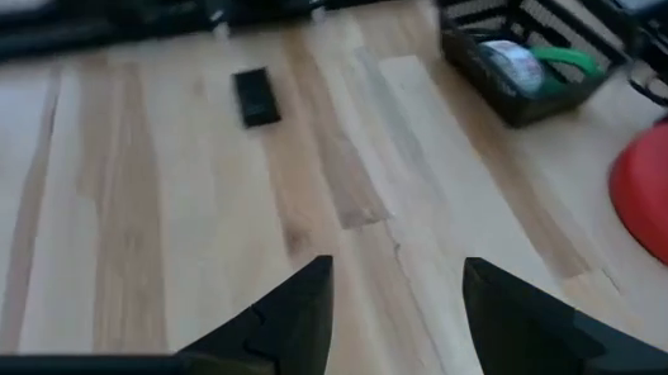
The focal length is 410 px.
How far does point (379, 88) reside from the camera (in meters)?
0.404

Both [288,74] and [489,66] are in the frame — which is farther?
[288,74]

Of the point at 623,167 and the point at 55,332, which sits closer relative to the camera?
the point at 55,332

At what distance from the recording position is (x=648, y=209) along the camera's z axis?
11.13 inches

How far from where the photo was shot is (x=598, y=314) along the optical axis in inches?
10.26

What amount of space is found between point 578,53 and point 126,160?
1.317 feet

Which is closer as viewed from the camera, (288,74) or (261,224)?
(261,224)

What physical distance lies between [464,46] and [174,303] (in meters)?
0.320

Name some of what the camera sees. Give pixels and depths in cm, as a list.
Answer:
- green cylinder (572, 58): 35.1 cm
- silvery clip (508, 58): 33.7 cm
- small black block (255, 98): 38.0 cm

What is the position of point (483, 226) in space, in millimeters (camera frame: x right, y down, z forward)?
(114, 29, 306)

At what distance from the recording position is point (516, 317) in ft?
0.239

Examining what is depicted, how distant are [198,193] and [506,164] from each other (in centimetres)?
25.5

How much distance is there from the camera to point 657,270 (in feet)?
0.907

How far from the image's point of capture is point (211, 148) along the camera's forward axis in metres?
0.366

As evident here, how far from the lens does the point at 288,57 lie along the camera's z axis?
0.438 metres

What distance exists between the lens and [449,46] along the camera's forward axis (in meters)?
0.402

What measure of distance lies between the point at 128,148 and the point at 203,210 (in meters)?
0.102

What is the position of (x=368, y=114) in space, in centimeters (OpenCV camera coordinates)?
(3.2, -6.7, 38.3)
